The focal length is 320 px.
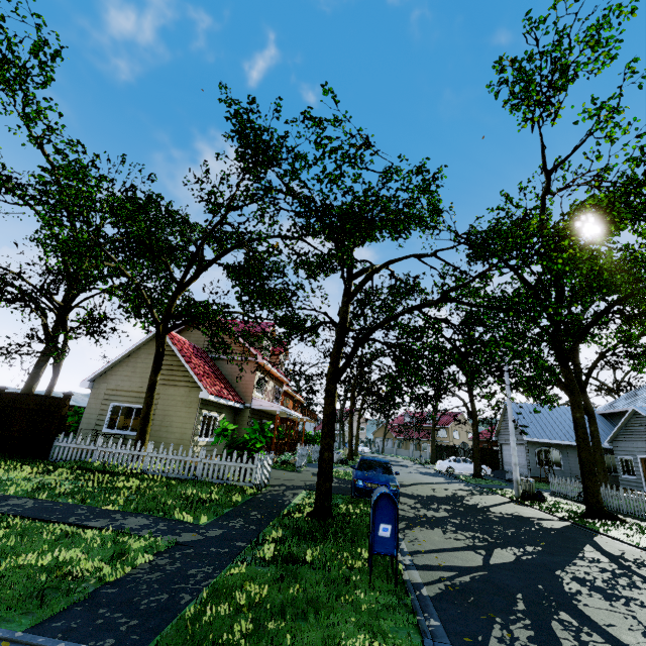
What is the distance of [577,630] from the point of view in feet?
14.0

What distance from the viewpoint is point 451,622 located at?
416cm

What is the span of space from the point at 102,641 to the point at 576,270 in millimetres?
16740

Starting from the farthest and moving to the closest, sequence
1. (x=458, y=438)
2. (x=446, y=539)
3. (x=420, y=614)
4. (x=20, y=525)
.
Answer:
1. (x=458, y=438)
2. (x=446, y=539)
3. (x=20, y=525)
4. (x=420, y=614)

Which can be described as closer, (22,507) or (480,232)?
(22,507)

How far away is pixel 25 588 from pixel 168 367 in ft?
45.1

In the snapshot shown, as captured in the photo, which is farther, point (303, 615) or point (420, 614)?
point (420, 614)

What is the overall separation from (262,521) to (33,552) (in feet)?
14.0

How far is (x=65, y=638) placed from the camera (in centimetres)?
313

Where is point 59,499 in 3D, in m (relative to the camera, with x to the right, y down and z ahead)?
(-6.21, 4.14, 7.60)

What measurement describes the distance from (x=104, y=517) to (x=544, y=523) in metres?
13.3

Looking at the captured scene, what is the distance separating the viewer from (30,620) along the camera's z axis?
10.7ft

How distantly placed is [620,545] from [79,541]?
13.3m

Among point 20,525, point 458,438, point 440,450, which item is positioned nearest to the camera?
point 20,525

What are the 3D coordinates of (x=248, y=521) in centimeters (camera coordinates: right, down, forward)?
(-173, 462, 753)

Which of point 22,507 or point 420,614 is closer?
point 420,614

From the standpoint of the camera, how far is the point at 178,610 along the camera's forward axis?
3.78m

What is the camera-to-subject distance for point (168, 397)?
53.2 feet

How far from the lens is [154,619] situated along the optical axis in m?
3.56

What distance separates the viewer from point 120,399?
1641cm

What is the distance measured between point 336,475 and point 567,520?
10.2 meters

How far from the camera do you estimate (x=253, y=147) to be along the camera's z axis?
11.3m

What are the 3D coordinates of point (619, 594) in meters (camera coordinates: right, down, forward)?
(5.14, 4.71, 5.61)
